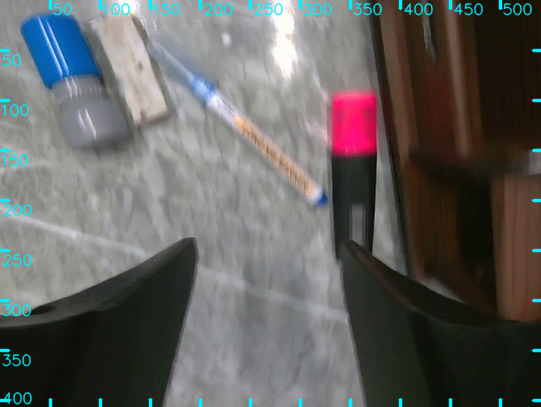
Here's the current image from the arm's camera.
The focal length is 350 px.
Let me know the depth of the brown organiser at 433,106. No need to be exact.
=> 178 mm
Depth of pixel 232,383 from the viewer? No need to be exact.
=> 252 mm
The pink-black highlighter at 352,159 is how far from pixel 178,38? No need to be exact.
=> 121 mm
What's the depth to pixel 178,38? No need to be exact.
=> 199 mm
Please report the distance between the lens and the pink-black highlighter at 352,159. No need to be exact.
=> 204 mm
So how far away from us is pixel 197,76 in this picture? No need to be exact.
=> 200 mm
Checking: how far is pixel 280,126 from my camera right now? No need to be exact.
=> 213 mm
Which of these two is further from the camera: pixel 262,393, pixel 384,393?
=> pixel 262,393
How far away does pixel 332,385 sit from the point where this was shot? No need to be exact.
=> 258 mm
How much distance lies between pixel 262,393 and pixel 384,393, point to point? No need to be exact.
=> 196 mm
